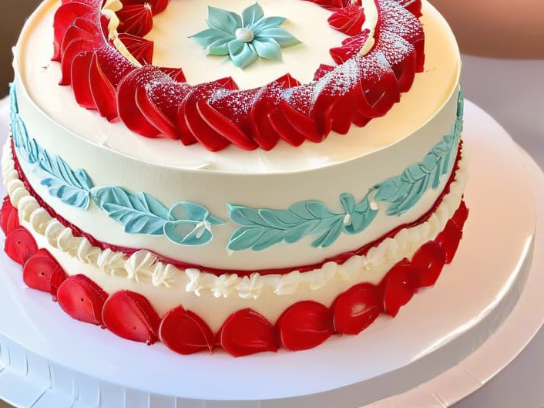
What does the blue-green leaf decoration at (354, 209) measure across? Approximately 0.133 m.
What is the Euclidean distance between the blue-green leaf decoration at (354, 209) and the decorated cake at (233, 142)? Approximately 0.077 m.
camera to the decorated cake at (233, 142) distance pls Approximately 0.730 m.
